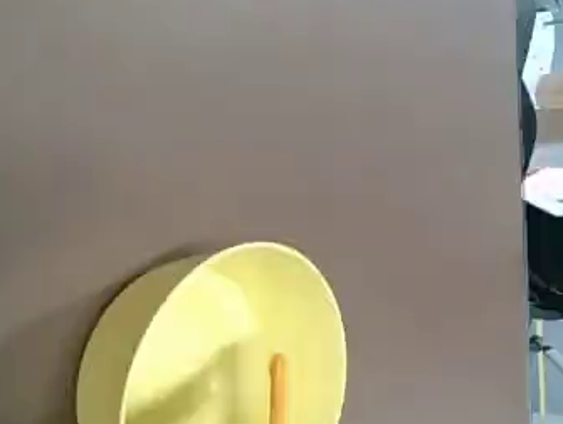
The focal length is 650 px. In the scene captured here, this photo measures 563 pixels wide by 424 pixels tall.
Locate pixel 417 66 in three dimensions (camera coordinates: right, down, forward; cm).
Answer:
(8.4, -8.8, 40.5)

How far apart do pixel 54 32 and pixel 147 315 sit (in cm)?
10.0

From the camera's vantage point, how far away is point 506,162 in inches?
20.29

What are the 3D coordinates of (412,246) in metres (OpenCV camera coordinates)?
(0.083, 0.022, 0.409)

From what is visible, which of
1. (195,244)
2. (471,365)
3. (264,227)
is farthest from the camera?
(471,365)

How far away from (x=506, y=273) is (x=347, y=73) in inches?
10.37

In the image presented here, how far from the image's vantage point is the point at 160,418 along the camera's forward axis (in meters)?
0.258

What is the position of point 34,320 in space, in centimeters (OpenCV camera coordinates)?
(-8.4, 3.7, 22.1)

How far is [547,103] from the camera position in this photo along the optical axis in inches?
81.06

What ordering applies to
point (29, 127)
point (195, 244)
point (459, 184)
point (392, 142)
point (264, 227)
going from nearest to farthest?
point (29, 127), point (195, 244), point (264, 227), point (392, 142), point (459, 184)

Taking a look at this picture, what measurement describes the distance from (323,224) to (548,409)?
2.672 metres

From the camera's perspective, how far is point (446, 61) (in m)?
0.433

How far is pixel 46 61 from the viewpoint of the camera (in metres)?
0.225

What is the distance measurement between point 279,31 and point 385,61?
0.297 feet

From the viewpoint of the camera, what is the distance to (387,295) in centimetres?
39.1

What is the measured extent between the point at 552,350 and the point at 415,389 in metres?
2.290

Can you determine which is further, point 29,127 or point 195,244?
point 195,244

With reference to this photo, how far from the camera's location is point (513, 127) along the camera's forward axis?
51.9 centimetres

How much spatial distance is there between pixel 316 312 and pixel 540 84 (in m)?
2.059

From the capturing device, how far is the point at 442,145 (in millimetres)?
434

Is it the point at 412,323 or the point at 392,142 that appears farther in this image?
the point at 412,323

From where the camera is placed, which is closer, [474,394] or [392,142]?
[392,142]

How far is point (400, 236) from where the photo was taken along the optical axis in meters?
0.398
